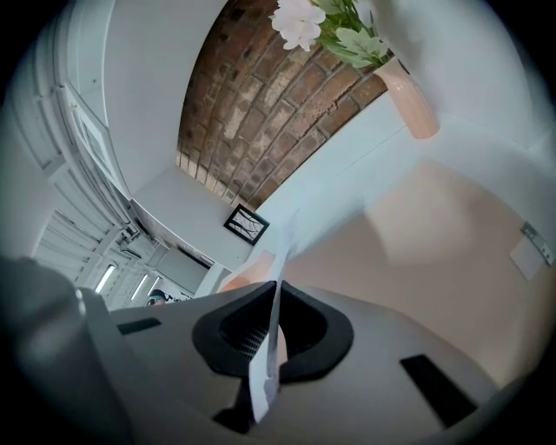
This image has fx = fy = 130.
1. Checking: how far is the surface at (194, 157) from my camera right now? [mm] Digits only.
517
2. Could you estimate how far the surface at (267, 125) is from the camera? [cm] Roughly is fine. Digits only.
35
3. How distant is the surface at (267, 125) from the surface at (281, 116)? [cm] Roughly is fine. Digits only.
5
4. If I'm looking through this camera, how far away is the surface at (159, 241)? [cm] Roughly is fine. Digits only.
237
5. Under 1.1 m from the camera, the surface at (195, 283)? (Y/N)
N
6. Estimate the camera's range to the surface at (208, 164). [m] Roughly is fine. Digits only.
0.53
